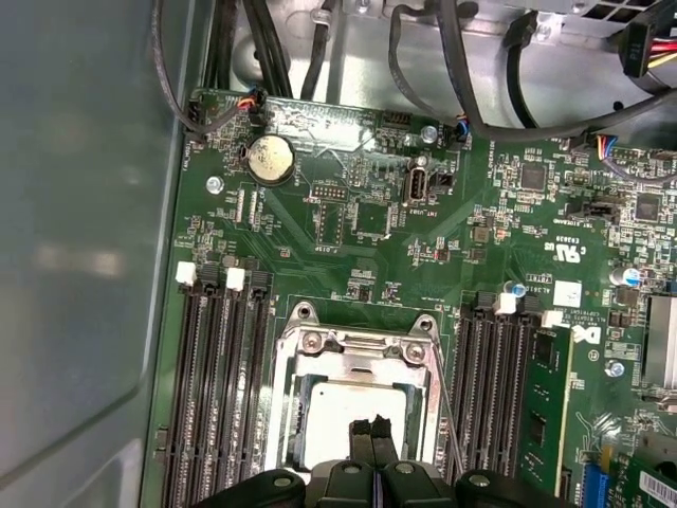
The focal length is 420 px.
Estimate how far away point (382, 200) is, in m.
0.193
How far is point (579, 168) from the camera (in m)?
0.198
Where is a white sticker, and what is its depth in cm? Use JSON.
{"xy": [567, 291], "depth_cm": 19.7}
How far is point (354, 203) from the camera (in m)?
0.192
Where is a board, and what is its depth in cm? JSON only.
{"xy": [332, 237], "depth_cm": 19.1}
